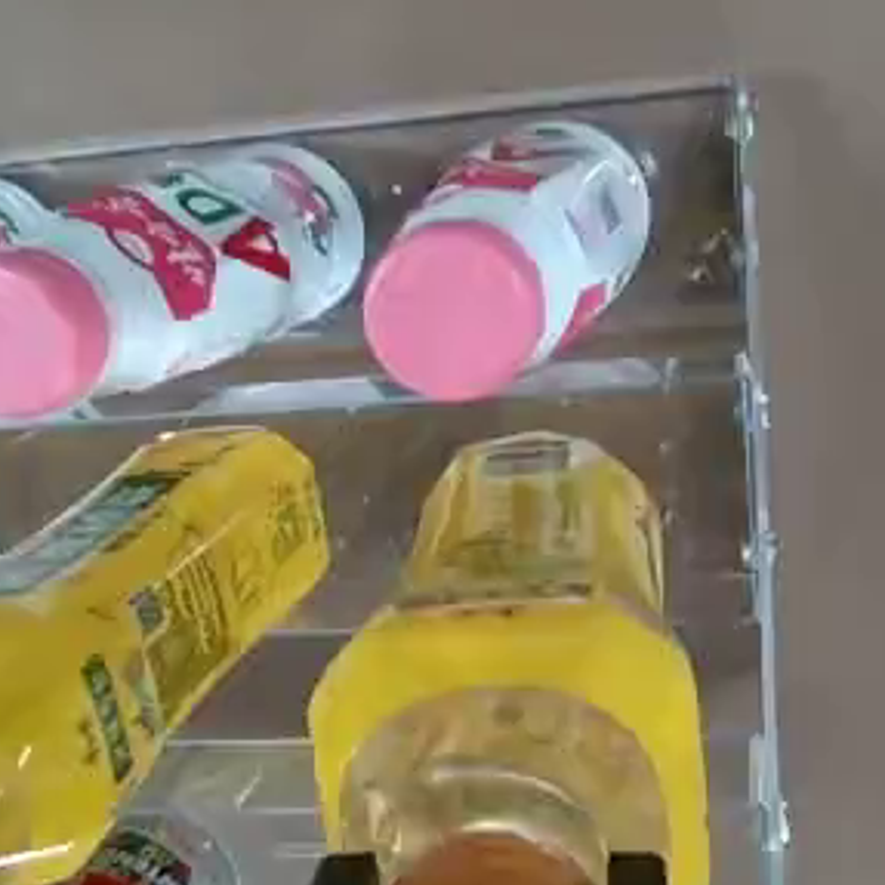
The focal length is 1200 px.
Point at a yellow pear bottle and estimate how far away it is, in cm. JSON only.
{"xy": [504, 729], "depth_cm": 16.4}
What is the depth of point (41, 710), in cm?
24.5
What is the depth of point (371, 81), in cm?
44.7
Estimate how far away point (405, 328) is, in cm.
26.7
